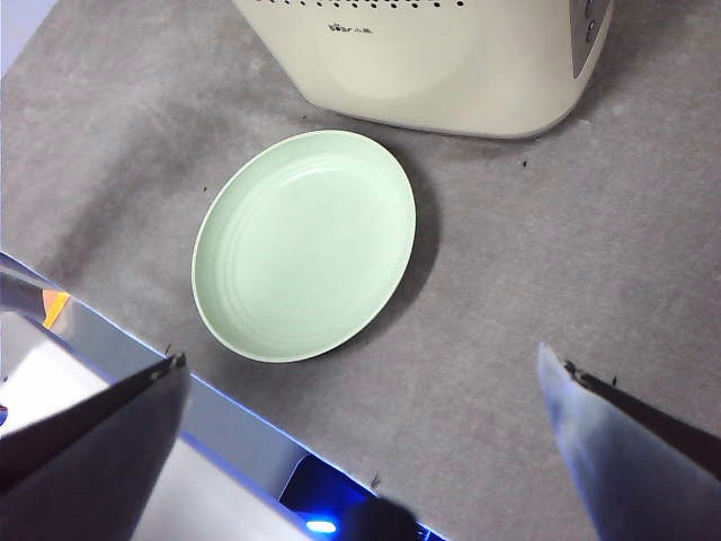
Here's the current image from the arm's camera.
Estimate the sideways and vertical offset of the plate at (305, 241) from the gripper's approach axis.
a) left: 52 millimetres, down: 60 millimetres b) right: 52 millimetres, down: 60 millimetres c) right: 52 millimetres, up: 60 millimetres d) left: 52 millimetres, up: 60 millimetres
a)
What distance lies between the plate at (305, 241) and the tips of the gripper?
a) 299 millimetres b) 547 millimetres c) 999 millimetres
a)
